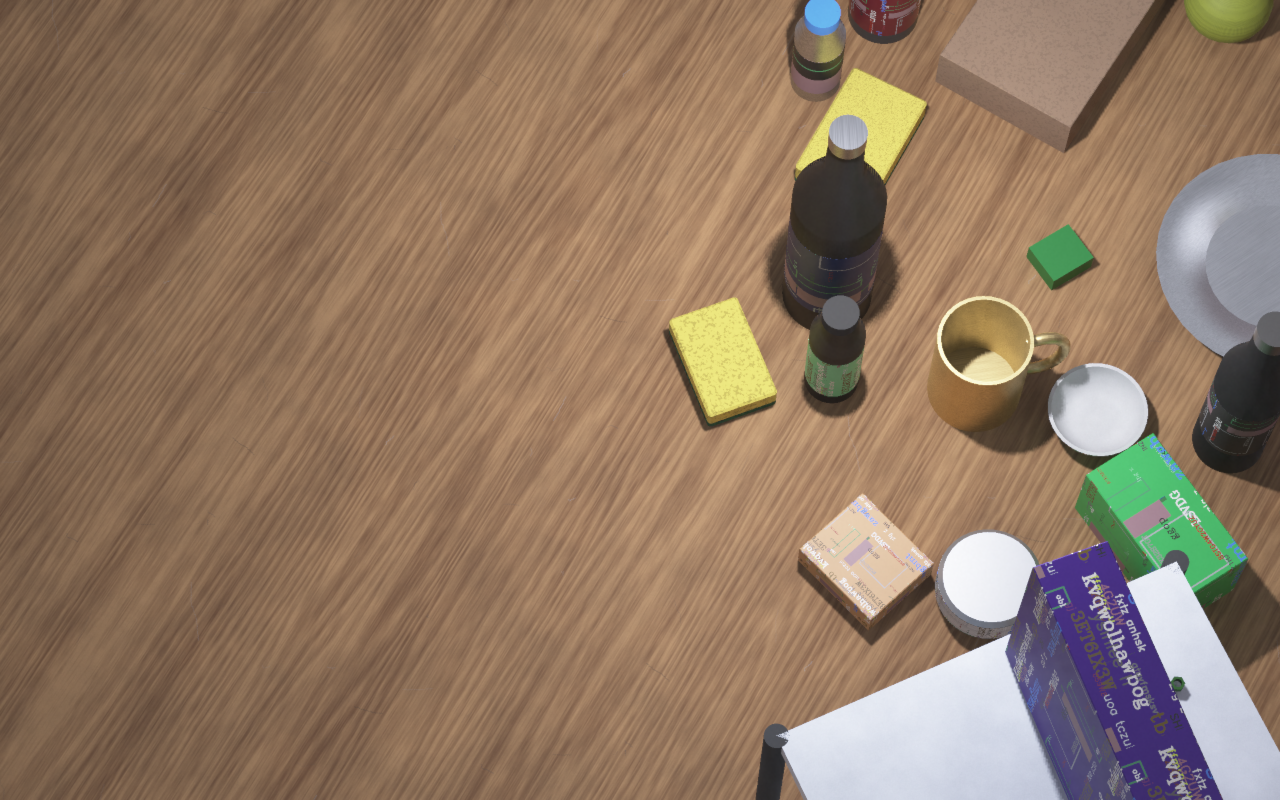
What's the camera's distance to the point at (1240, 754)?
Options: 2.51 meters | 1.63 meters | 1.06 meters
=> 2.51 meters
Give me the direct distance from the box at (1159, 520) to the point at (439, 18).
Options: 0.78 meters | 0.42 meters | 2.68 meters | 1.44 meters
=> 0.78 meters
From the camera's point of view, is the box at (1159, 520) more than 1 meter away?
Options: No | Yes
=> Yes
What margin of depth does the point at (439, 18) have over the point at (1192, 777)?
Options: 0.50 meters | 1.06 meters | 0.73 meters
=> 0.73 meters
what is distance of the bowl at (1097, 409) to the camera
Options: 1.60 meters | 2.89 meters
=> 2.89 meters
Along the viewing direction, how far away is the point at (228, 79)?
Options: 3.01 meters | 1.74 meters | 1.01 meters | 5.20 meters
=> 3.01 meters
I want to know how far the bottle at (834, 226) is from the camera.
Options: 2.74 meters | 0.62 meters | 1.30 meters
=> 2.74 meters
